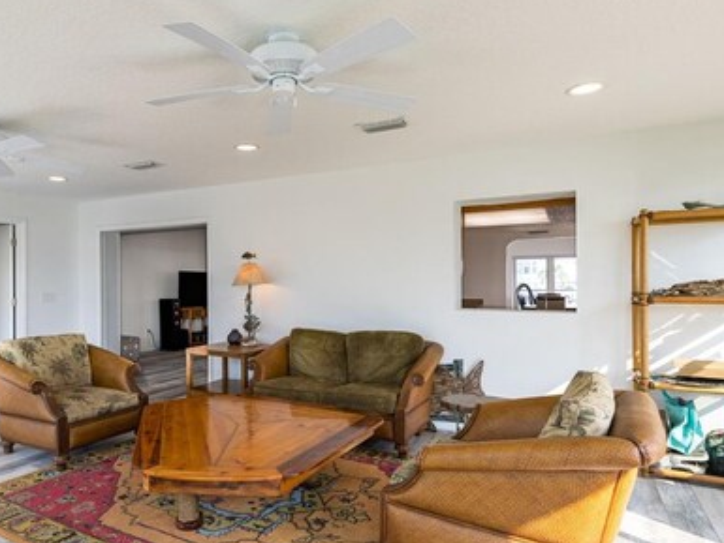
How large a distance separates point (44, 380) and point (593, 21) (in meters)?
4.17

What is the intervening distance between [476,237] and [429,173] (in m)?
5.13

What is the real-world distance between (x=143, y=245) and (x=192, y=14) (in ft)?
24.9

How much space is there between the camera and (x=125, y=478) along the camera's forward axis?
311 cm

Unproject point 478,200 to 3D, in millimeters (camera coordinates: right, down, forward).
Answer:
(965, -617, 4734)

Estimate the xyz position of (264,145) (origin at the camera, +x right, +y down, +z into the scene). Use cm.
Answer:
(-83, -103, 415)

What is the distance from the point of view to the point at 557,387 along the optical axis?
4.40 m

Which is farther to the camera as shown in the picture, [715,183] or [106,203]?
[106,203]

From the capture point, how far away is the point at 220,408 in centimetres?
342

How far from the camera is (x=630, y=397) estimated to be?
2558 mm

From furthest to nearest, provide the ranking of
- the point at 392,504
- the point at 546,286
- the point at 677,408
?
the point at 546,286, the point at 677,408, the point at 392,504

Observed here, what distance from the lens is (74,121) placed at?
3261mm

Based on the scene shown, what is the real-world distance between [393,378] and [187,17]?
10.5 feet

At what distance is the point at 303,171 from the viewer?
17.0 ft

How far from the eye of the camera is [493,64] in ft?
9.19

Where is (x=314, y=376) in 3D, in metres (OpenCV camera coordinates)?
(-0.46, 0.96, 4.63)

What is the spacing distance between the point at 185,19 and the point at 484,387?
3704mm

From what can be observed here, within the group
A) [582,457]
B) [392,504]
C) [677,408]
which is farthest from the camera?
[677,408]

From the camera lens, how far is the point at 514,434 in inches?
109

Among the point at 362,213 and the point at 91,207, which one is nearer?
the point at 362,213

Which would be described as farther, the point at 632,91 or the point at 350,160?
the point at 350,160

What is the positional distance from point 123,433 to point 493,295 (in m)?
7.63

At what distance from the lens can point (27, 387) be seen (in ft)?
10.5
